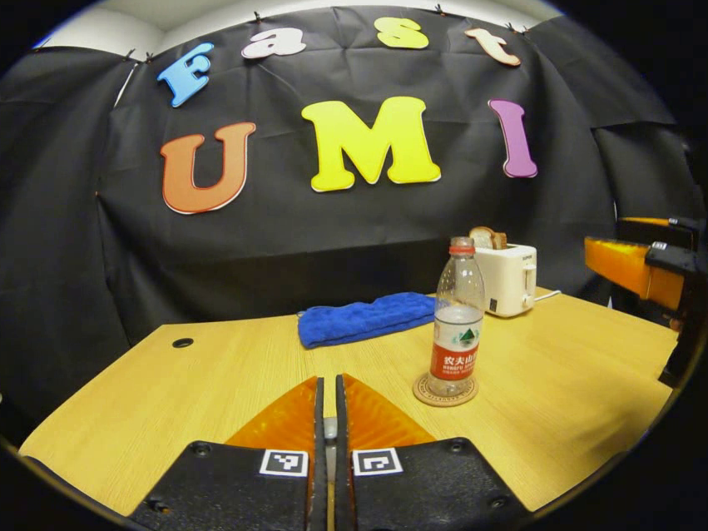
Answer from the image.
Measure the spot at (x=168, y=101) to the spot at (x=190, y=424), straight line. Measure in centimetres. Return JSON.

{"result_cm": 101}

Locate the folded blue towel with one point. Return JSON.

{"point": [367, 317]}

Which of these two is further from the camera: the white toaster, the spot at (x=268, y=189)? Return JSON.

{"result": "spot at (x=268, y=189)"}

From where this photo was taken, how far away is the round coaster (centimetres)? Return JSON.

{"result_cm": 28}

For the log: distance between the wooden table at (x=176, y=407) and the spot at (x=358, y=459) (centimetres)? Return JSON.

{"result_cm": 35}

